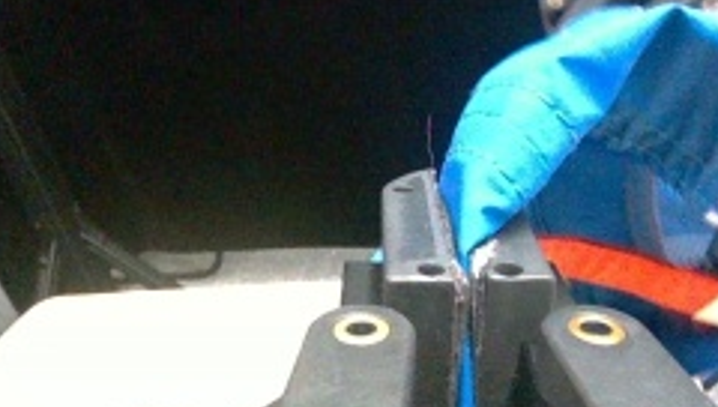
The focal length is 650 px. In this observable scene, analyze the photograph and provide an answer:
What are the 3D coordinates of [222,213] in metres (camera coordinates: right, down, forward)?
(-0.347, 0.027, 1.678)

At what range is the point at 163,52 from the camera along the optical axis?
1.46 m

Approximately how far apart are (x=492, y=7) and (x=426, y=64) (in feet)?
0.57

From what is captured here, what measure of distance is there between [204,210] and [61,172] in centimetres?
34.8

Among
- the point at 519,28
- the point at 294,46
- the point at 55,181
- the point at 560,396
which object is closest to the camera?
the point at 560,396

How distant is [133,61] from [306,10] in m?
0.43

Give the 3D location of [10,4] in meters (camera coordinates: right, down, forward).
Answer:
(-0.773, -0.441, 1.462)

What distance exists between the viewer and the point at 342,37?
135.8 centimetres

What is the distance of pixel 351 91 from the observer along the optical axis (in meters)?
1.42

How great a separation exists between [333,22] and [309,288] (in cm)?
87.3

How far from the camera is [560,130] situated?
0.309 feet

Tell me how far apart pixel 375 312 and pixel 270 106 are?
144.1 centimetres

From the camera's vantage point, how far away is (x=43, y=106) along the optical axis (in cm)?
155.6

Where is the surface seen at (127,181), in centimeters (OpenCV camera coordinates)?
(-59.0, -5.7, 167.5)

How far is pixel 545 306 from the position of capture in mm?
77

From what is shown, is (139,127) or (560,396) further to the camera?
(139,127)

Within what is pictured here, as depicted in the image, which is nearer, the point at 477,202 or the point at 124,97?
the point at 477,202

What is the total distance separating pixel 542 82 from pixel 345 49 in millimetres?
1313

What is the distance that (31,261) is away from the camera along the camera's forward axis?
61.60 inches

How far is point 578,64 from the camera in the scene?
0.314 ft

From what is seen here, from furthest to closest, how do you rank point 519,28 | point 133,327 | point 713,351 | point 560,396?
point 519,28
point 133,327
point 713,351
point 560,396

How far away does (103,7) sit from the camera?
1428mm

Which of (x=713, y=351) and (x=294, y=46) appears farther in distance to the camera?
(x=294, y=46)
